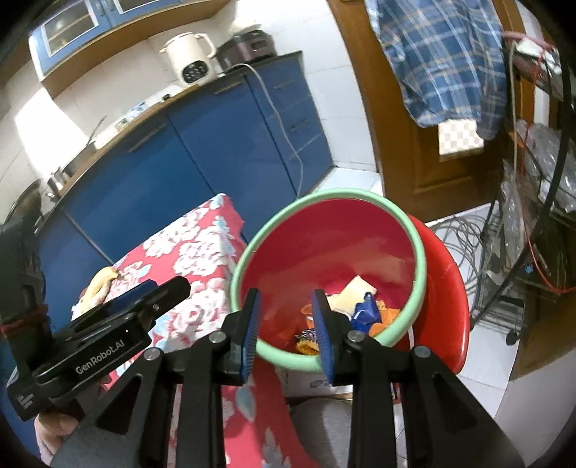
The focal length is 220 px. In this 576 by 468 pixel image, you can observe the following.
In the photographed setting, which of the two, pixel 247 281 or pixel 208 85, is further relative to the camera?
pixel 208 85

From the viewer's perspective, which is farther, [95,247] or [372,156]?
[372,156]

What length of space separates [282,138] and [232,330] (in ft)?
3.384

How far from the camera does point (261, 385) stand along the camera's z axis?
0.634 ft

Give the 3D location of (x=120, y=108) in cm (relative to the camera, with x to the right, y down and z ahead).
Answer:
(-86.1, -67.9, 75.1)

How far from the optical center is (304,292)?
441 mm

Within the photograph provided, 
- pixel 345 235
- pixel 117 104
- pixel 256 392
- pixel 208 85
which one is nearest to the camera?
pixel 256 392

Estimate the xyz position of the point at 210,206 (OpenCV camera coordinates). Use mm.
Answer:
(-153, -65, 423)

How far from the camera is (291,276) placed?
39.8 centimetres

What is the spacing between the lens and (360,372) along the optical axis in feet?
0.190

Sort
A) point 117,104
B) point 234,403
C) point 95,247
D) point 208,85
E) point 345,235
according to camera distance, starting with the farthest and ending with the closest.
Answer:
point 117,104 → point 208,85 → point 95,247 → point 345,235 → point 234,403

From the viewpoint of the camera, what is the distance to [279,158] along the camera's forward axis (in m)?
1.002

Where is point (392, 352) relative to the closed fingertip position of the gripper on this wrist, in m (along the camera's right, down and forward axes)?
(0.039, 0.006, -0.061)

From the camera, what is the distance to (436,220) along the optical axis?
0.754 metres

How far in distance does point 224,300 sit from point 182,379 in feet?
0.612

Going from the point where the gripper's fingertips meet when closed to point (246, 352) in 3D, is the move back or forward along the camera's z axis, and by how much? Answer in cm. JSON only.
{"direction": "back", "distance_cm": 5.7}

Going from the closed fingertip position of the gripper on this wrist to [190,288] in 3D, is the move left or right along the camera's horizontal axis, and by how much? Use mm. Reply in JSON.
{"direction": "left", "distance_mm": 76}

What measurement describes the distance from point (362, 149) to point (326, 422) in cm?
124.5

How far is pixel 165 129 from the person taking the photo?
59.5 centimetres

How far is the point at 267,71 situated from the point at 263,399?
3.625ft

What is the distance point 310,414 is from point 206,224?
36.8 cm

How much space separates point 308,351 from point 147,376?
14.10 inches

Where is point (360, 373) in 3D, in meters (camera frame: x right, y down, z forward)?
(0.023, 0.042, 0.057)

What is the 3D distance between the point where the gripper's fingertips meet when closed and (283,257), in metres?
0.237

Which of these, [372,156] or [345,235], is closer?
[345,235]

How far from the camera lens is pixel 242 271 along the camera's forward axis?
300mm

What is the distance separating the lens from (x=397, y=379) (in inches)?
2.34
